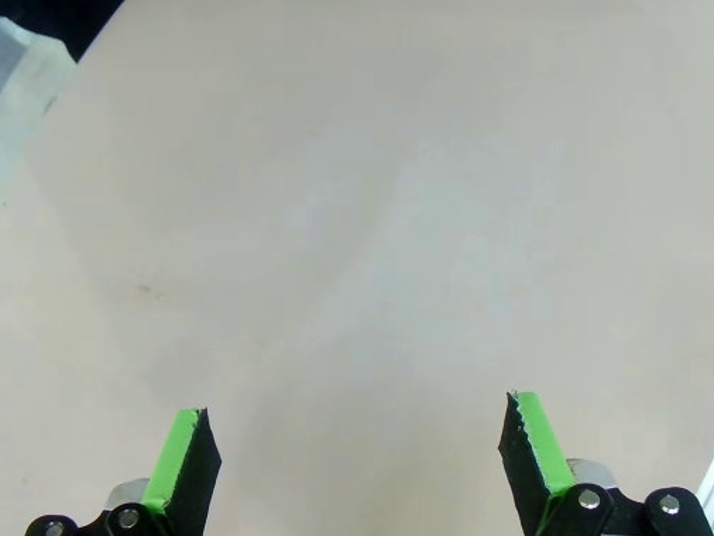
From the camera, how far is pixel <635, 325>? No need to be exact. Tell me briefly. 32 centimeters from the camera.
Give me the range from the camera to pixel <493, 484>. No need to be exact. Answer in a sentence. It's about 31 centimeters away.
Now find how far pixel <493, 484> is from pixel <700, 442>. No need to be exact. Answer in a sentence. The distance is about 17 centimeters.
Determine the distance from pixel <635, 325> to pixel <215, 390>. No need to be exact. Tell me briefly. About 30 centimeters, straight-line.
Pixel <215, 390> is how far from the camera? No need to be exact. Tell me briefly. 33 centimeters.
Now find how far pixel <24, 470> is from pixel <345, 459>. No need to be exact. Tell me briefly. Roughly 26 centimeters.
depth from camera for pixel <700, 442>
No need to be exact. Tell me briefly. Maybe 31 centimeters.
